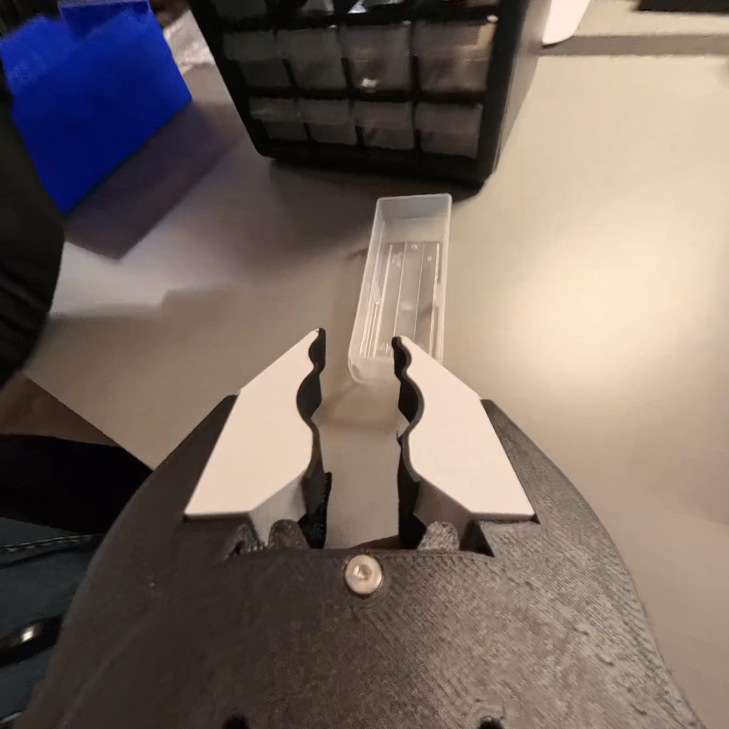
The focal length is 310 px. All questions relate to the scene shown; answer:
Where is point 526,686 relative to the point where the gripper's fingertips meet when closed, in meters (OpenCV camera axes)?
(0.023, 0.057, -0.113)

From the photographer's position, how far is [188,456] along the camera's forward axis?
0.243ft

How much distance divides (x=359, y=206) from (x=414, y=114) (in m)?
0.08

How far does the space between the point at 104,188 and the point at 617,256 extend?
1.903 ft

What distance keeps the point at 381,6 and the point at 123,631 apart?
335mm

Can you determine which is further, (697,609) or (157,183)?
(157,183)

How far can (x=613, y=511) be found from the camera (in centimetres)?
16.3

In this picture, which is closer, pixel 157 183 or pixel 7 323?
pixel 7 323

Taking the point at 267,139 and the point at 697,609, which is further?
the point at 267,139

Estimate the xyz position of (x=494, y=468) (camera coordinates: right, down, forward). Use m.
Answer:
(0.031, 0.025, 0.074)

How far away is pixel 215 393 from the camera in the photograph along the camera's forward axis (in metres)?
0.24

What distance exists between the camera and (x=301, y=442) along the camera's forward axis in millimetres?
79

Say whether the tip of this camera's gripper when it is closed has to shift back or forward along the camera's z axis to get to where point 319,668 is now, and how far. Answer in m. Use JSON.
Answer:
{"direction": "back", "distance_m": 0.112}

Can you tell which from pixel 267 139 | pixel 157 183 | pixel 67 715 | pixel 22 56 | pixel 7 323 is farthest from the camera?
pixel 22 56

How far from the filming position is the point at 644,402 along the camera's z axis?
0.598 feet

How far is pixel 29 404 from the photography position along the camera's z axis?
4.473ft

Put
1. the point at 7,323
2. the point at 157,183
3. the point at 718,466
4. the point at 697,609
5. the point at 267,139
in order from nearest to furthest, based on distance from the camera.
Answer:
the point at 697,609, the point at 718,466, the point at 7,323, the point at 267,139, the point at 157,183

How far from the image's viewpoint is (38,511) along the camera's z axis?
30.6cm

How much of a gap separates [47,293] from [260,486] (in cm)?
34.0

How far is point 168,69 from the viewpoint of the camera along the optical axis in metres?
0.42

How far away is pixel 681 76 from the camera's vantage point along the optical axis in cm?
29.7

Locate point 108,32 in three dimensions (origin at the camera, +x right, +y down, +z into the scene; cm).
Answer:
(-29.9, -38.7, 35.6)

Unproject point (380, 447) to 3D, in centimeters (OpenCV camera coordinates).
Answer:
(1.0, 5.4, 19.8)

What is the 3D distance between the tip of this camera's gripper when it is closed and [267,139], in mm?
321

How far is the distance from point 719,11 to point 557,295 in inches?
16.43

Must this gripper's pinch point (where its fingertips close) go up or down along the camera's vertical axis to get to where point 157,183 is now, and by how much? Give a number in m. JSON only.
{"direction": "up", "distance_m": 0.214}

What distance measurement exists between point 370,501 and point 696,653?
159 mm
